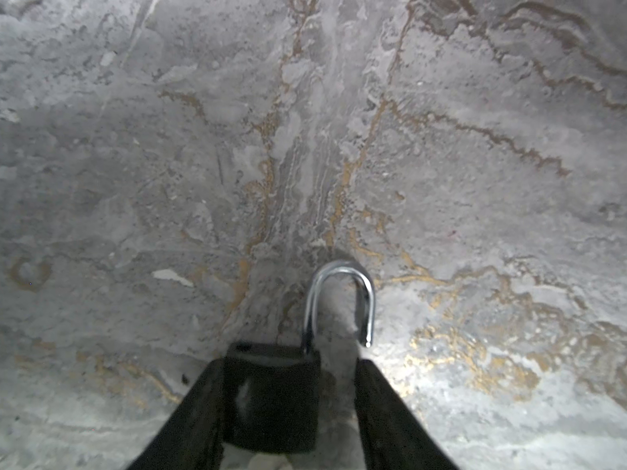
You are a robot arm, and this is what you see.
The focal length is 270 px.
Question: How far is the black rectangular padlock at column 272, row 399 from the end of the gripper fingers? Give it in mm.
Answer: 11 millimeters.

